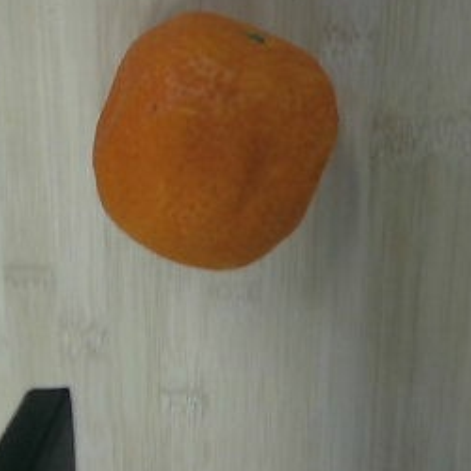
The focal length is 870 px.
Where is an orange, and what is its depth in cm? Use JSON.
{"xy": [219, 117], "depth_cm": 21.0}
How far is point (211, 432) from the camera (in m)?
0.293
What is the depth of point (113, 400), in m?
0.289
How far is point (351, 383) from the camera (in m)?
0.288
